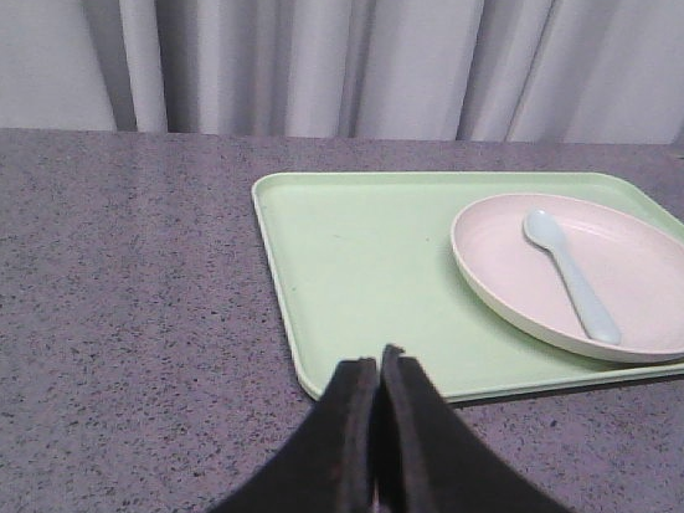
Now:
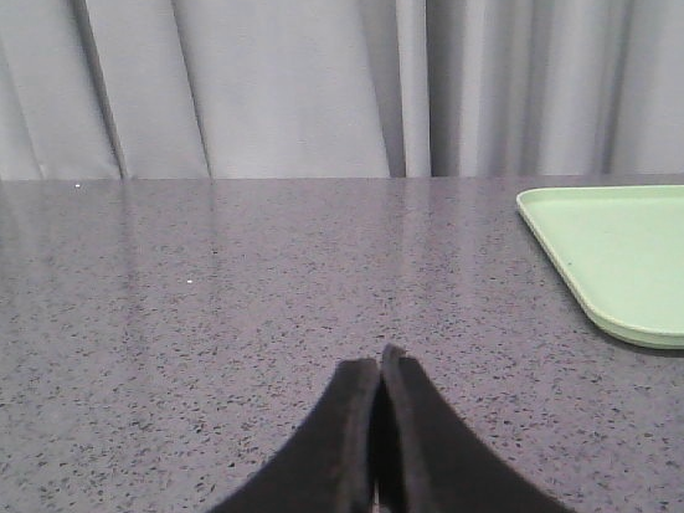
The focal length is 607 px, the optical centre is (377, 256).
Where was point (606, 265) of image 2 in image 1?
[329, 288]
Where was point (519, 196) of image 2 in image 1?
[255, 186]
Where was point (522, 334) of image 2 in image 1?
[231, 404]
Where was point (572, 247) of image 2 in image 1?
[301, 261]
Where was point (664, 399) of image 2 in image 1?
hidden
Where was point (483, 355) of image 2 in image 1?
[186, 442]
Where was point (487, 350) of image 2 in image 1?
[191, 433]
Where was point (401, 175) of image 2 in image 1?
[131, 126]
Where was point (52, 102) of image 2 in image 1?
out of view
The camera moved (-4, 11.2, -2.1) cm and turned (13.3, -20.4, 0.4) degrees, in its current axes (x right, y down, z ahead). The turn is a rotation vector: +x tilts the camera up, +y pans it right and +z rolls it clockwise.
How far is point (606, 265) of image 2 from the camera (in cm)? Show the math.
In image 1: (329, 288)
Lens distortion: small
With the camera's turn undone = (329, 288) rotated by (-13.3, 20.4, -0.4) degrees = (554, 439)
Parallax in y = 439 − 265 = 174 px
Pixels from centre = 439 − 256 = 183 px
Depth = (focal length × move down − pixels from centre × move ahead) / parallax = (607 × 11.2 − 183 × (-2.1)) / 174 = (6798.4 − (-384.3)) / 174 = 7182.7 / 174 = 41.3 cm
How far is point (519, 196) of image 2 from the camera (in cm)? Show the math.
In image 1: (255, 186)
Lens distortion: small
With the camera's turn undone = (255, 186) rotated by (-13.3, 20.4, -0.4) degrees = (475, 329)
Parallax in y = 329 − 196 = 133 px
Pixels from centre = 329 − 256 = 73 px
Depth = (focal length × move down − pixels from centre × move ahead) / parallax = (607 × 11.2 − 73 × (-2.1)) / 133 = (6798.4 − (-153.3)) / 133 = 6951.7 / 133 = 52.3 cm
